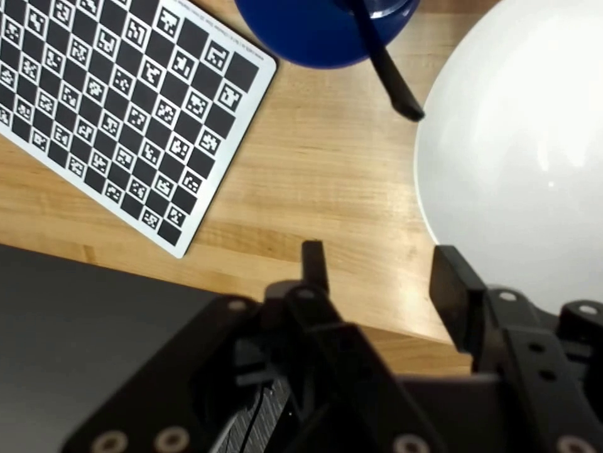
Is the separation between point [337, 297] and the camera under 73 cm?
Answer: yes
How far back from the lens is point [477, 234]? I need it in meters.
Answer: 0.246
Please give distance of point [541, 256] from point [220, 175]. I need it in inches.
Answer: 8.8
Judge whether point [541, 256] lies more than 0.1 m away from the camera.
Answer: yes
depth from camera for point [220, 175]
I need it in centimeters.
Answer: 35.2
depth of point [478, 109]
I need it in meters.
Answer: 0.230
